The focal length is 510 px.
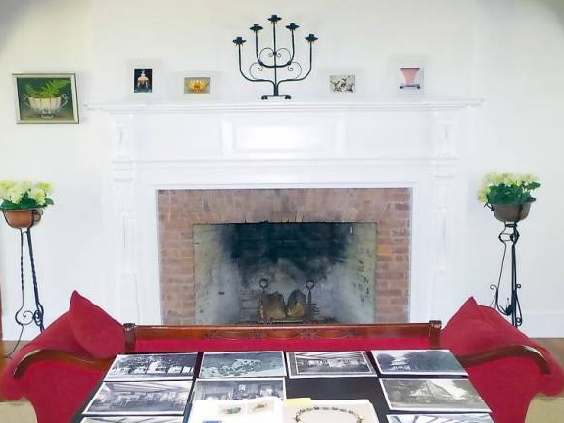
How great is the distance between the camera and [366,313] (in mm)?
3696

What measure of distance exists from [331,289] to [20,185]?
2.29 meters

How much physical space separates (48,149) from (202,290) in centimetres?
145

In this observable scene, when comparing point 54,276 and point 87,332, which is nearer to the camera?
point 87,332

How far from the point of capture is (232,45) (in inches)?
131

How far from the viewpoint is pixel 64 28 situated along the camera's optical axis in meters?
3.40

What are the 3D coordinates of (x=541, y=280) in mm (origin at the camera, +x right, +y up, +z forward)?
(1856, -493, 3660)

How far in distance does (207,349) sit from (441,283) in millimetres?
1856

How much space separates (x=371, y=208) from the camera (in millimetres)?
3456

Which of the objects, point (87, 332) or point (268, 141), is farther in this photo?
point (268, 141)

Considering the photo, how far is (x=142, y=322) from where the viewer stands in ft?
11.3

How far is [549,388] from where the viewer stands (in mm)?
1822

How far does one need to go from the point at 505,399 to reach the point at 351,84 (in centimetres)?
215

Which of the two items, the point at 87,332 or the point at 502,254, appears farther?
the point at 502,254

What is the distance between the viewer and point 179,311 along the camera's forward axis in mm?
3526

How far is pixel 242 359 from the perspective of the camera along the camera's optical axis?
177cm

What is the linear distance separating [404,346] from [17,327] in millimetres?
2841

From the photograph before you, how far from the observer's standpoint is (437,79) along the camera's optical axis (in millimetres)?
3360

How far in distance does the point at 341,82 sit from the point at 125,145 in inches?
57.7

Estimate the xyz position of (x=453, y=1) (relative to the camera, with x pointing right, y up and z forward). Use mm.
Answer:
(1104, 1351, 3281)

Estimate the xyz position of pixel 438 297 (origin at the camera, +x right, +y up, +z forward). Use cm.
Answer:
(105, -58, 344)
